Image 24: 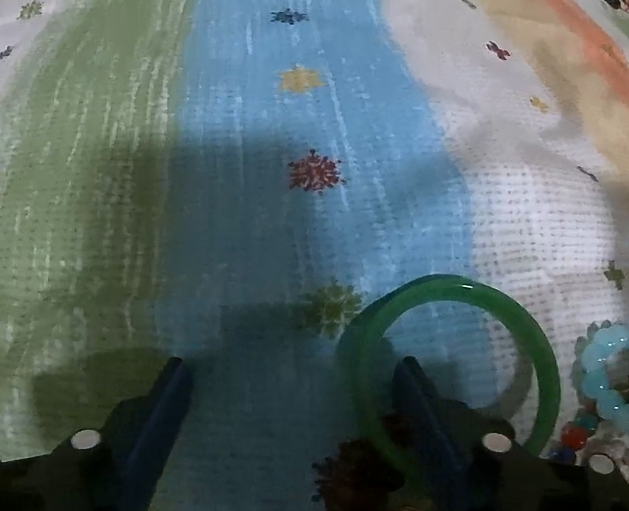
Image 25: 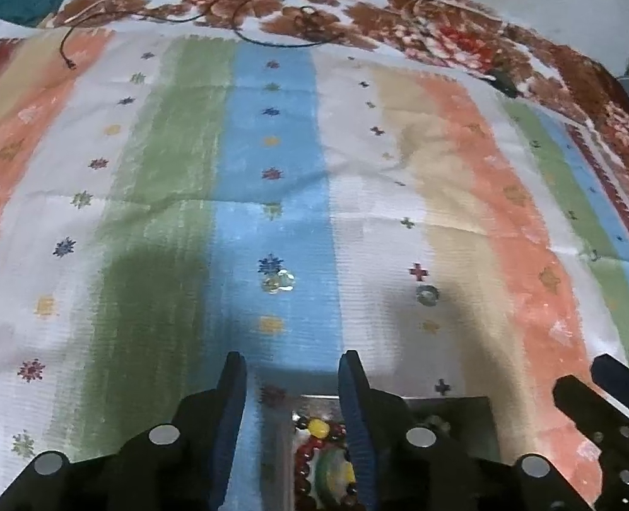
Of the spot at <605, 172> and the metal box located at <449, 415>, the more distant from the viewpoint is the spot at <605, 172>.
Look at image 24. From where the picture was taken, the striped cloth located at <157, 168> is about 14.4 cm away.
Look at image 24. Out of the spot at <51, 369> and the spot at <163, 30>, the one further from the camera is the spot at <163, 30>.
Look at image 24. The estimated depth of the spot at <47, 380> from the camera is 10.2 cm.
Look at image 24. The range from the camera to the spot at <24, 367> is 10.2 cm.
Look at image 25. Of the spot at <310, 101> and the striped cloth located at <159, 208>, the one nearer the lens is the striped cloth located at <159, 208>.
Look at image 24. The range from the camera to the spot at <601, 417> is 11.9 cm.
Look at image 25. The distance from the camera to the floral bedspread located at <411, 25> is 74.0 cm.
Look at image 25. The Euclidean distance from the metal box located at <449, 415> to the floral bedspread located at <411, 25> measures 81.0 cm.
